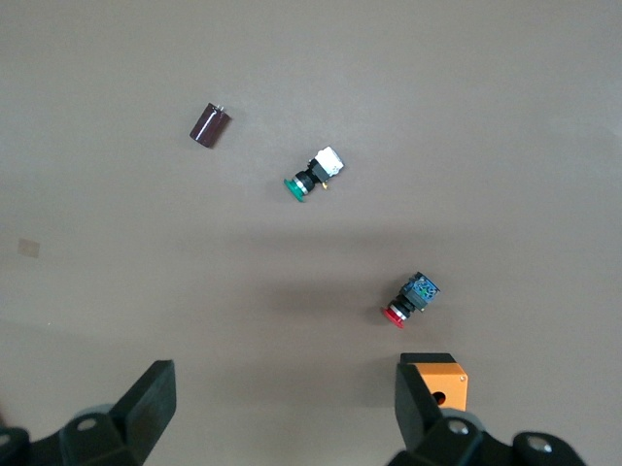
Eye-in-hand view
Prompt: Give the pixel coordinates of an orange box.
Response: (442, 382)

